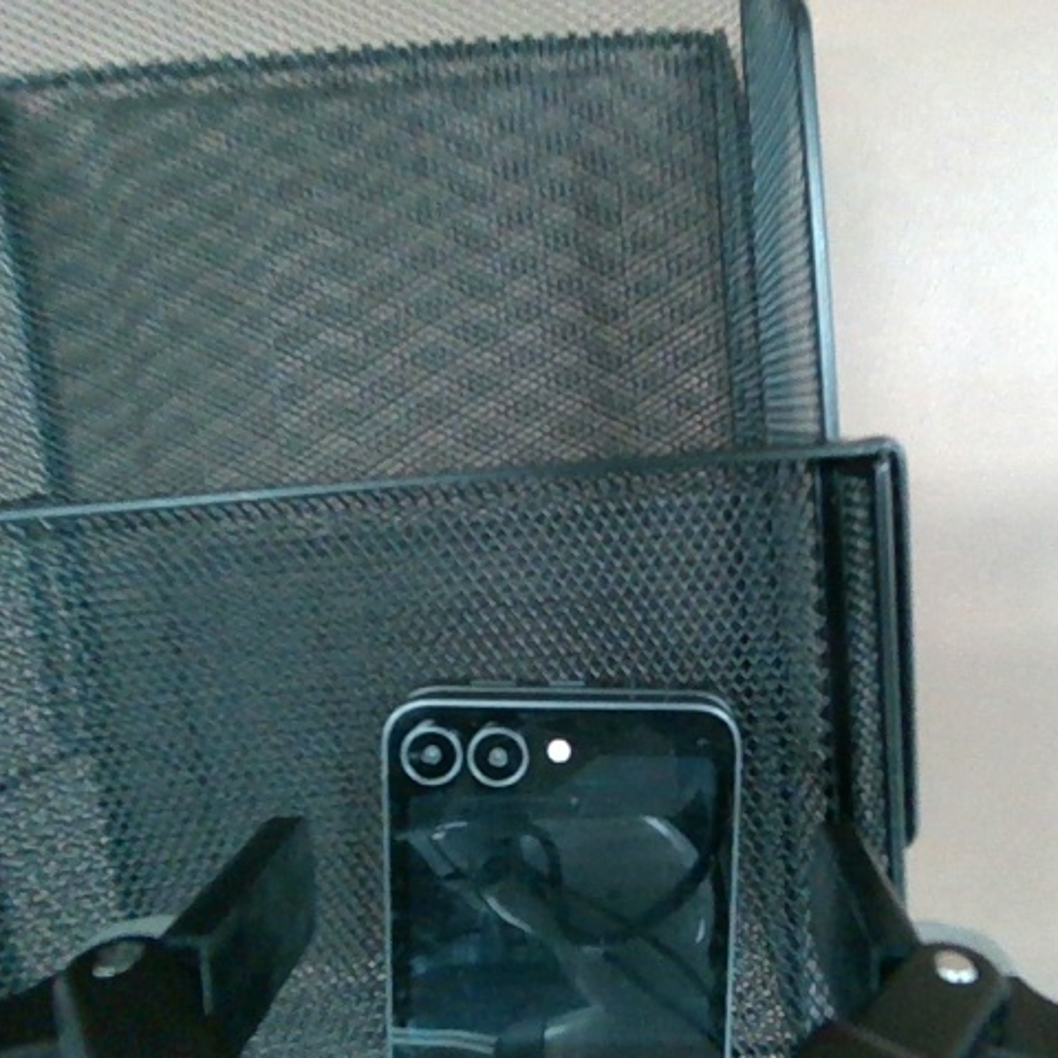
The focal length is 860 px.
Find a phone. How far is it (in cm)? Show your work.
Pixel: (565, 821)
Edge pixels: (386, 872), (735, 872)
Span in pixels = 735 - 386 = 349 px
True span ≈ 7.1 cm
Depth = focal length · true span / span in pixels = 860 · 7.1 / 349 = 17.5 cm
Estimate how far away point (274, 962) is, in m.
0.13
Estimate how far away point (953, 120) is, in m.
0.29
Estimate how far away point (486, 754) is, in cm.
16.9
